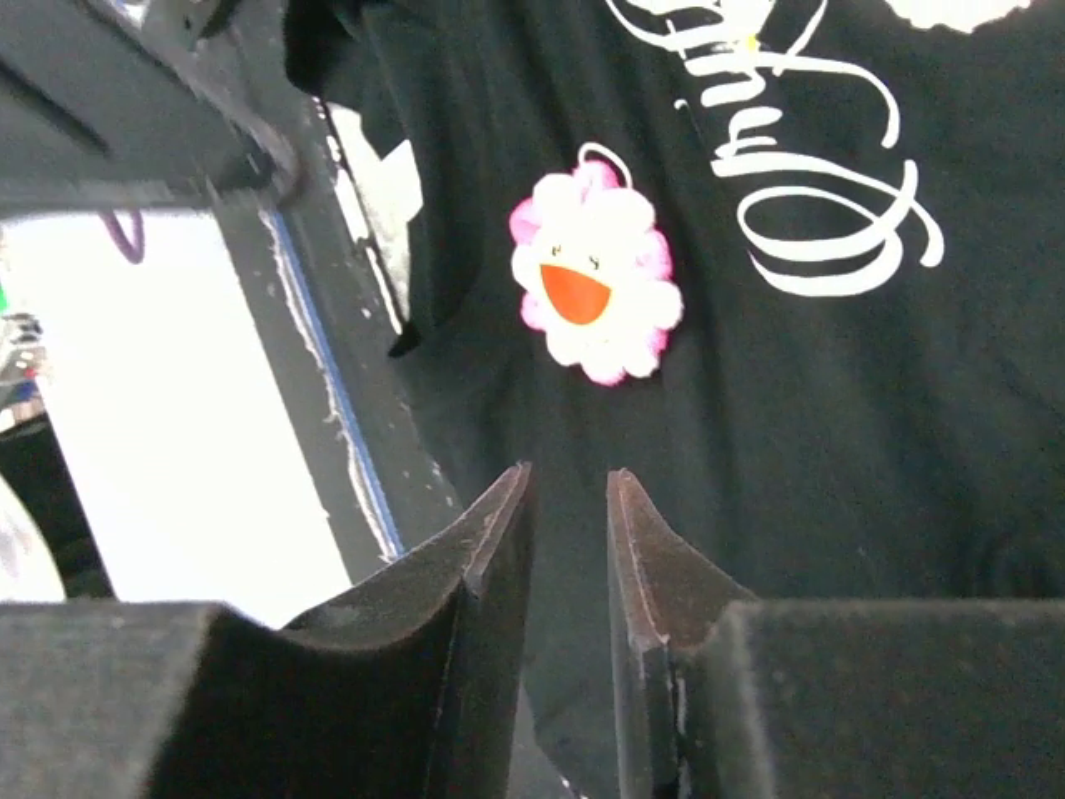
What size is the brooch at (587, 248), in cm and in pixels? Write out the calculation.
True size ≈ 6.5 cm
Edges: (569, 174), (619, 381)
Apparent size = √((619 − 569)² + (381 − 174)²) = 213 px
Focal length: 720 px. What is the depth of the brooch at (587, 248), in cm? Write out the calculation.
Distance from the camera = focal length × true size ÷ apparent size = 720 × 6.5 ÷ 213 = 22.0 cm
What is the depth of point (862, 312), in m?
0.19
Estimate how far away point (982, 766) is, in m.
0.03
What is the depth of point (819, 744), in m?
0.03
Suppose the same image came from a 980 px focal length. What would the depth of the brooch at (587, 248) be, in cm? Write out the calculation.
Distance from the camera = focal length × true size ÷ apparent size = 980 × 6.5 ÷ 213 = 29.9 cm
